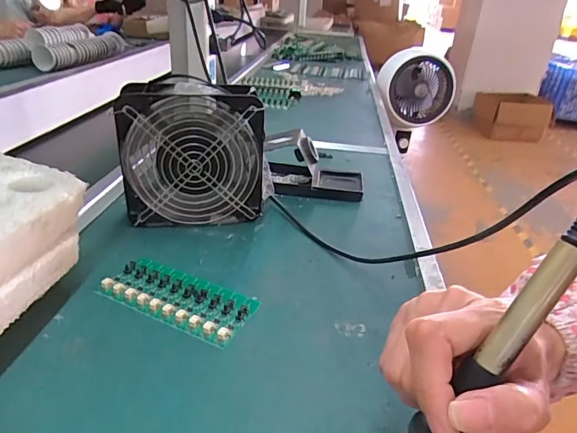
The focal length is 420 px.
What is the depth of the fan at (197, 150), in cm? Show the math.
Endpoints: (116, 135), (265, 135)
Real size ≈ 16.9 cm
Apparent size = 265 - 116 = 149 px
Depth = focal length · real size / apparent size = 420 · 16.9 / 149 = 47.6 cm
